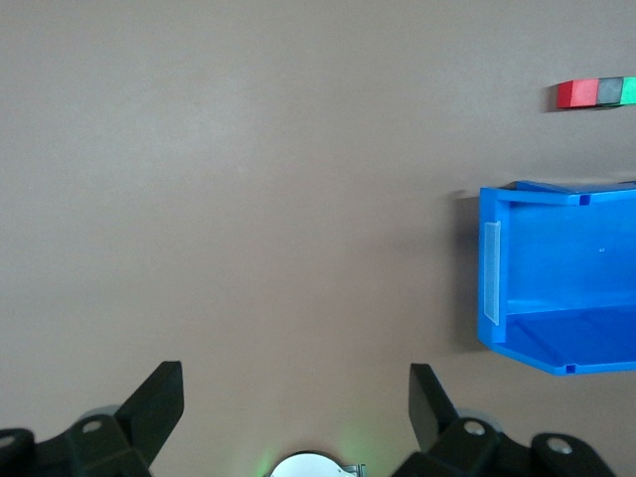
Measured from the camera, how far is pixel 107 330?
2.139ft

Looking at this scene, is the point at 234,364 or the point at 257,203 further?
the point at 234,364

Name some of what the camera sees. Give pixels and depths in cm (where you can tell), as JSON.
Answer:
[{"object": "black cube", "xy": [601, 90], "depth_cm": 52.2}, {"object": "green cube", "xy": [626, 90]}, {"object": "red cube", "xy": [571, 94], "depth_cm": 52.5}]

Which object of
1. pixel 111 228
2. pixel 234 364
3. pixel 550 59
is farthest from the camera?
pixel 234 364

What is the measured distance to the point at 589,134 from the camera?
564 mm

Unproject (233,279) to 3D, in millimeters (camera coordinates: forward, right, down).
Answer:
(627, -143, 60)

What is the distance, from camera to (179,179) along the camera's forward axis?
589 mm

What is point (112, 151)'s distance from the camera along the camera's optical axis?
0.581 meters

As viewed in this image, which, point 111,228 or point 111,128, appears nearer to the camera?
point 111,128

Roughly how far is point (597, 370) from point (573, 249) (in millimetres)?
190

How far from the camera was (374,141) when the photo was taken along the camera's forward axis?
0.574 metres

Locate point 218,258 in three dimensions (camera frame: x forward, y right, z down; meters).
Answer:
(0.619, -0.165, 0.026)

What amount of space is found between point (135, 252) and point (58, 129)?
0.705 ft

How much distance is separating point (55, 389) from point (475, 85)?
860mm

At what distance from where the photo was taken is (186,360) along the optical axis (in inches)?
26.12

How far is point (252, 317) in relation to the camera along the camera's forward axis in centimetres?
64.2

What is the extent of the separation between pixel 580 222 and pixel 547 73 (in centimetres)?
23.2

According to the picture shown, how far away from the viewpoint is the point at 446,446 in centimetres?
9.8
